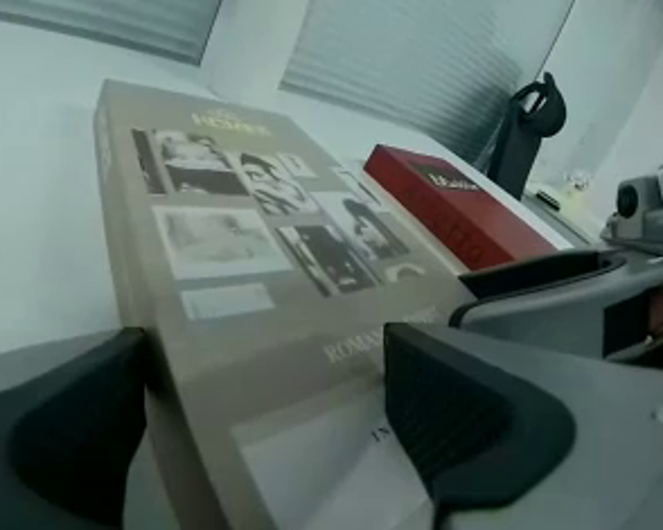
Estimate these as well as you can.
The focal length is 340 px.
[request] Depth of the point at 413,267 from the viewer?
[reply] Depth: 0.157 m.
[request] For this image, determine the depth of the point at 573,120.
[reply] It's 1.499 m away.
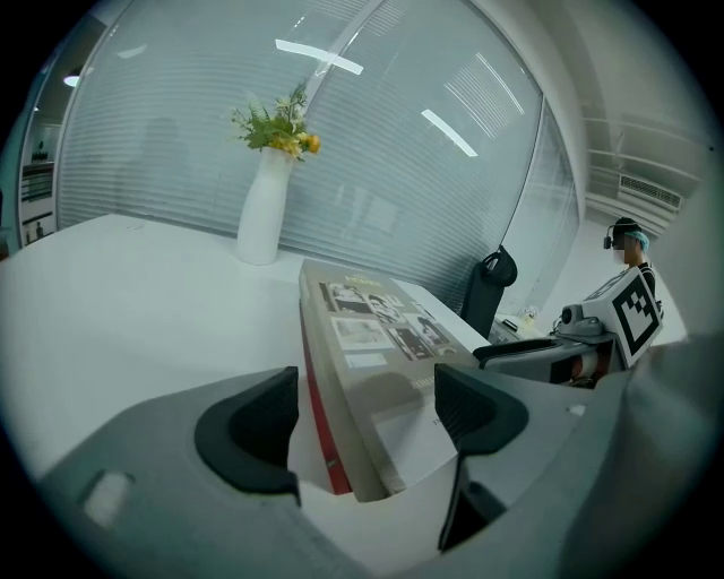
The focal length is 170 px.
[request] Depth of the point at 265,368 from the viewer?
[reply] Depth: 0.150 m.
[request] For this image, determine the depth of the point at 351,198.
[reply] It's 0.491 m away.
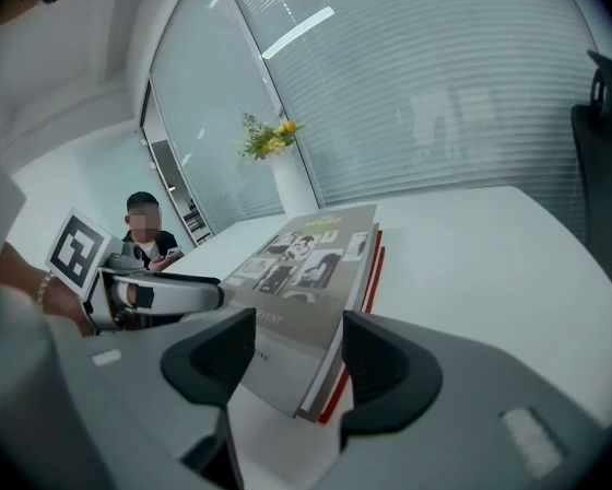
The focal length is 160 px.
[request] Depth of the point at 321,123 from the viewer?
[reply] Depth: 0.441 m.
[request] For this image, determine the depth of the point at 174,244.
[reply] It's 0.937 m away.
